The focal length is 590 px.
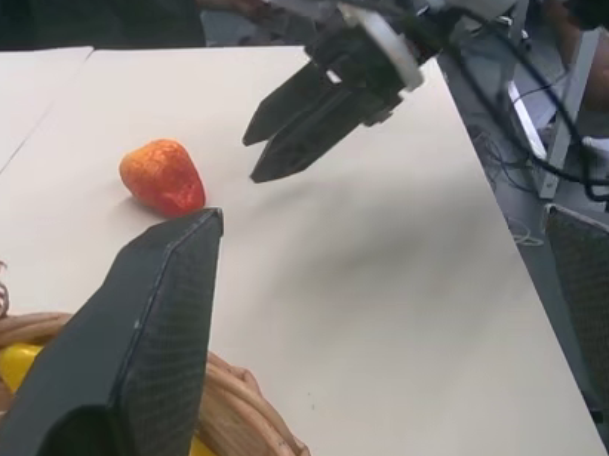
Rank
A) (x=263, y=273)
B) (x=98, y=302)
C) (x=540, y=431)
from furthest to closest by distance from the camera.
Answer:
(x=263, y=273), (x=540, y=431), (x=98, y=302)

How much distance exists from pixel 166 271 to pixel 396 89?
0.28 metres

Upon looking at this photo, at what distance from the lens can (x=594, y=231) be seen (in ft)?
0.28

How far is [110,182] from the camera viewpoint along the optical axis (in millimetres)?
465

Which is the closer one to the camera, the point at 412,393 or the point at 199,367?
the point at 199,367

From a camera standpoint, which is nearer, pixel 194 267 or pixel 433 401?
pixel 194 267

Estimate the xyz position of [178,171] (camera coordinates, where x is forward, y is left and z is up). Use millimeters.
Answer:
(428, 92, 42)

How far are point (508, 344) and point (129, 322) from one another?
30.6 cm

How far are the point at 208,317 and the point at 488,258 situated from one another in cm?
32.3

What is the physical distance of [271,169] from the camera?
0.37 metres

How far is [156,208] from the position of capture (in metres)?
0.43

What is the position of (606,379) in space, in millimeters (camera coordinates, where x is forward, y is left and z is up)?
(80, -41, -21)

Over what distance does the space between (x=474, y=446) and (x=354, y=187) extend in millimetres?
212

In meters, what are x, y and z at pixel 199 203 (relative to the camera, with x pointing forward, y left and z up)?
(0.433, 0.077, 0.019)

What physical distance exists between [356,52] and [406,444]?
207 mm

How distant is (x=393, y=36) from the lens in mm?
317

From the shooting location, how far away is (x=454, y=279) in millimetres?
374

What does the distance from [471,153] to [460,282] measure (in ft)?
0.49

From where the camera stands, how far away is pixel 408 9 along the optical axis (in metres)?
0.32

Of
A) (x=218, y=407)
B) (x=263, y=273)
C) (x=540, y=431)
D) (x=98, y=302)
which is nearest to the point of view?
(x=98, y=302)

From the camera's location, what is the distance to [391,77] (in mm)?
325

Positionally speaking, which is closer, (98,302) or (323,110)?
(98,302)

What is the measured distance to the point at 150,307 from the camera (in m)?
0.07
